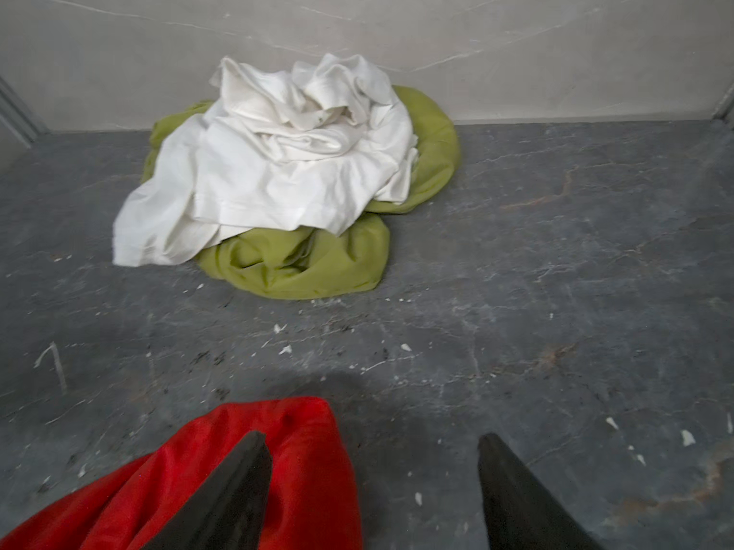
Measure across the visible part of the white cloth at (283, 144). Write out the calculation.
Real size ≈ 25.7 cm
Edges: (155, 169), (411, 121)
Size in the image = sqrt((411 - 155)^2 + (169 - 121)^2) = 260 px
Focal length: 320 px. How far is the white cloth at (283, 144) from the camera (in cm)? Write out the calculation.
Depth = focal length * real size / size in the image = 320 * 25.7 / 260 = 31.6 cm
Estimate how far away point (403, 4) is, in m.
0.415
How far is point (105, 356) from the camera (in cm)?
32.0
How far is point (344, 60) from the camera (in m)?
0.328
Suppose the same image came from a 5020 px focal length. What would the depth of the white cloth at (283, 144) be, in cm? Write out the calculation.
Depth = focal length * real size / size in the image = 5020 * 25.7 / 260 = 496.2 cm
